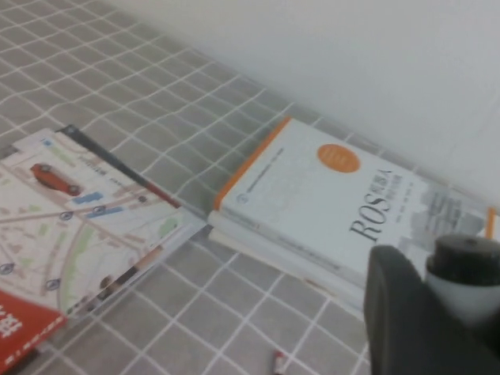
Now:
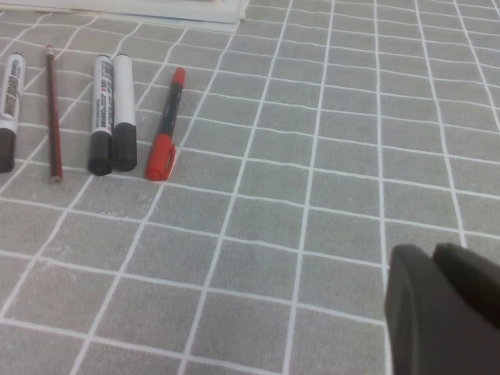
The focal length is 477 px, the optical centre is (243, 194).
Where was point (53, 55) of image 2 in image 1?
[281, 373]
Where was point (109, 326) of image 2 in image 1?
out of view
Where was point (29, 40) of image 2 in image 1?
[259, 326]
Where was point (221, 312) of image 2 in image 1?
out of view
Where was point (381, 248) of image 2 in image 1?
out of view
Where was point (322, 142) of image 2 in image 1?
out of view
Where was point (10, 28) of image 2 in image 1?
[243, 294]
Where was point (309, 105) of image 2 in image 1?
out of view
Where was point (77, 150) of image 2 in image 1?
out of view
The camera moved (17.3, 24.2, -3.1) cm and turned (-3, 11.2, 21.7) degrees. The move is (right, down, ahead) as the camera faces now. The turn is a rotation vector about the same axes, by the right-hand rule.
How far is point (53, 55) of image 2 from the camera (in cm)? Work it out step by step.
Match in image 1: (281, 373)
Lens distortion: small
Corrected for the turn = (281, 373) rotated by (3, -11.2, -21.7) degrees = (247, 335)
Disparity in y = 335 - 55 = 280 px
Pixels from centre = 335 - 194 = 141 px
Depth = (focal length × move down - pixels from centre × move ahead) / disparity = (477 × 24.2 - 141 × (-3.1)) / 280 = (11543.4 - (-437.1)) / 280 = 11980.5 / 280 = 42.8 cm
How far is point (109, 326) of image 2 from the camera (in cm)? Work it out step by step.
Match in image 1: out of view, so can't triangulate
Depth by eye ≈ 24.1 cm
